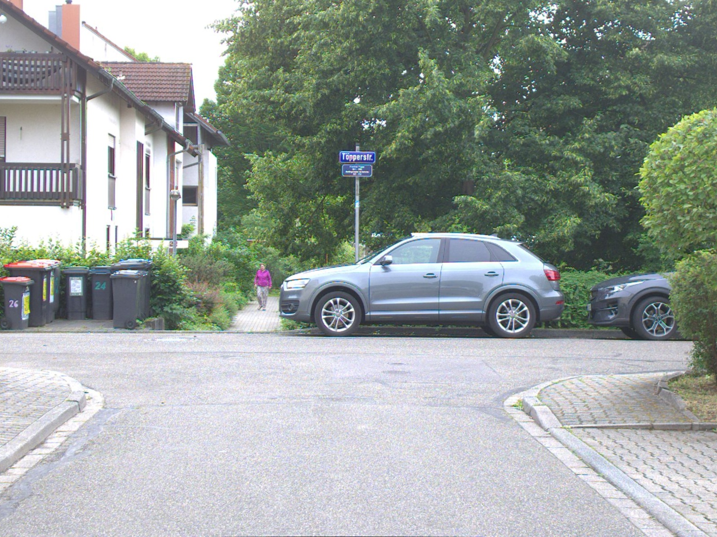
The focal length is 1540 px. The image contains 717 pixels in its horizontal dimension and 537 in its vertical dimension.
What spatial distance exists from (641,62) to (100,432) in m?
17.8

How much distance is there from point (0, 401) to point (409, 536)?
633 centimetres

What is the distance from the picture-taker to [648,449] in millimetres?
11378

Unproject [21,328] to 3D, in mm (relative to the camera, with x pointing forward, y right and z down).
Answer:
(25050, -5520, 972)

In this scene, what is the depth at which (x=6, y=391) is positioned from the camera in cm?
1384

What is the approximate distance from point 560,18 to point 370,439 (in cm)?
1776

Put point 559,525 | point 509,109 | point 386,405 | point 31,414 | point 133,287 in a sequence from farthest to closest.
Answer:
point 509,109
point 133,287
point 386,405
point 31,414
point 559,525

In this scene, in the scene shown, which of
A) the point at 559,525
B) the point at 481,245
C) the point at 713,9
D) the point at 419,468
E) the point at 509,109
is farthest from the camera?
the point at 509,109

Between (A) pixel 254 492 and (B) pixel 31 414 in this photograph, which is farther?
(B) pixel 31 414

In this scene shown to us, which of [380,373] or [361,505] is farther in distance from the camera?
[380,373]

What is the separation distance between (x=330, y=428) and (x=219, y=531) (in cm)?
409

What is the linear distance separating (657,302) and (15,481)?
47.4 feet

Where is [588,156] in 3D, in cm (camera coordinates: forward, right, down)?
(2637, 394, -190)

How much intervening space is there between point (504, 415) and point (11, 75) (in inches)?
1107

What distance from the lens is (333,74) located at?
88.4 feet

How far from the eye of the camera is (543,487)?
31.1 feet

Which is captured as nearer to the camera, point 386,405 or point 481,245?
point 386,405

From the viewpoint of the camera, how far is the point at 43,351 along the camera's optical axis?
20086mm

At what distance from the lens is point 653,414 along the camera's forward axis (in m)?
13.0

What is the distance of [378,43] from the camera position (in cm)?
2628

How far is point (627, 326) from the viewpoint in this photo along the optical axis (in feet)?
74.8

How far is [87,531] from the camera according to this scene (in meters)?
7.96

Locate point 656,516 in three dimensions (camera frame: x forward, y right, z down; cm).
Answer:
(867, 168, 139)
